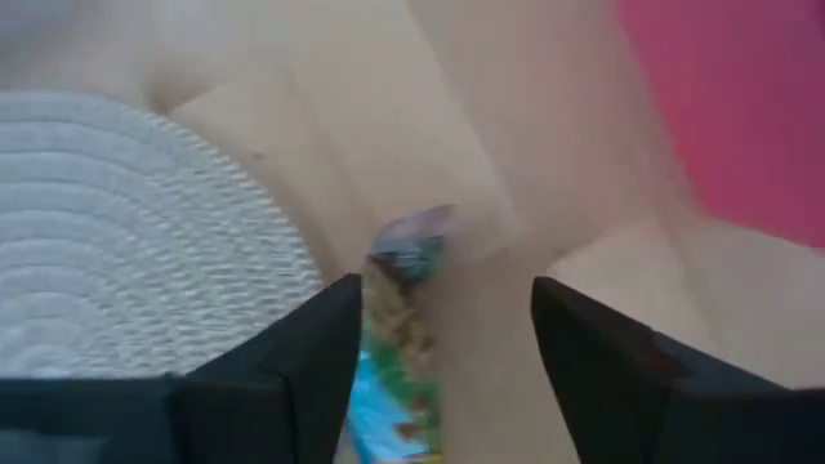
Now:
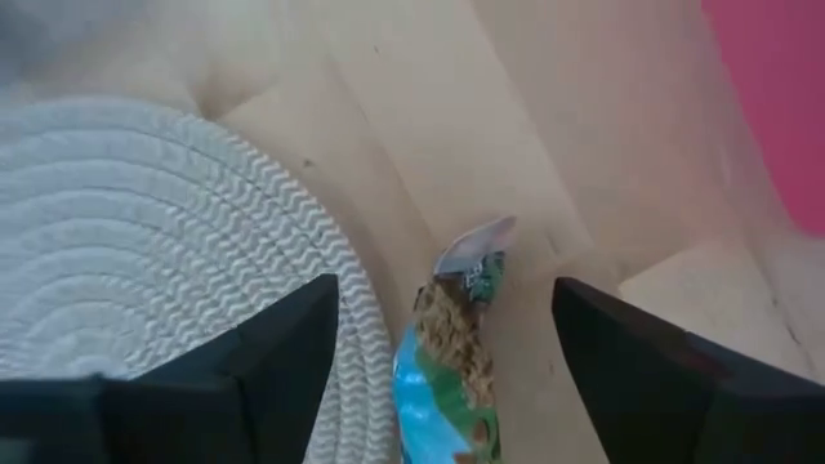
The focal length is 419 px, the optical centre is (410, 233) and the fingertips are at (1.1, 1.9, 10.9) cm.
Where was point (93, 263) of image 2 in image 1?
[43, 254]
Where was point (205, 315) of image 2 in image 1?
[160, 302]
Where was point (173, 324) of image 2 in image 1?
[128, 311]
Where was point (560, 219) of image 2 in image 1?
[496, 209]
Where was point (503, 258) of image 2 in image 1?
[442, 242]
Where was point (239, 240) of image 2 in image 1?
[190, 229]
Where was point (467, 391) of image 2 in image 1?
[404, 365]
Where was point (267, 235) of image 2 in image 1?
[218, 223]
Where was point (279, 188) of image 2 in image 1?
[228, 179]
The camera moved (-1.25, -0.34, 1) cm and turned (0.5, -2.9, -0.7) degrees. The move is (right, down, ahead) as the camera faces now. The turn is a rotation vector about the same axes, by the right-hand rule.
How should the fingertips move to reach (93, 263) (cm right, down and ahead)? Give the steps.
Match in image 1: (43, 254)
Lens distortion: small
Without the rotation = (43, 254) rotated by (-0.5, 2.9, 0.7) degrees = (79, 253)
Disparity in x = 79 - 93 = -14 px
Pixels from centre = 79 - 410 = -331 px
Depth = (focal length · move right - pixels from centre · move ahead) / disparity = (419 · (-1.25) - (-331) · 1) / (-14) = (-523.75 - (-331)) / (-14) = -192.75 / (-14) = 13.8 cm
Right of the camera ≈ -10.6 cm
Down from the camera ≈ 1.0 cm
From the fingertips = (right, down, depth) - fingertips = (-10.6, 1.0, 13.8) - (1.1, 1.9, 10.9) = (-11.7, -0.9, 2.9) cm
Between the fingers? no
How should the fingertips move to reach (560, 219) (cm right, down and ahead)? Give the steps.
Match in image 1: (496, 209)
Lens distortion: small
Without the rotation = (496, 209) rotated by (-0.5, 2.9, 0.7) degrees = (519, 214)
Disparity in x = 519 - 560 = -41 px
Pixels from centre = 519 - 410 = 109 px
Depth = (focal length · move right - pixels from centre · move ahead) / disparity = (419 · (-1.25) - 109 · 1) / (-41) = (-523.75 - 109) / (-41) = -632.75 / (-41) = 15.4 cm
Right of the camera = (x - centre x) · depth / focal length = (560 - 410) · 15.4 / 419 = 5.5 cm
Down from the camera = (y - centre y) · depth / focal length = (219 - 233) · 15.4 / 419 = -0.5 cm
From the fingertips = (right, down, depth) - fingertips = (5.5, -0.5, 15.4) - (1.1, 1.9, 10.9) = (4.4, -2.4, 4.5) cm
Between the fingers? no
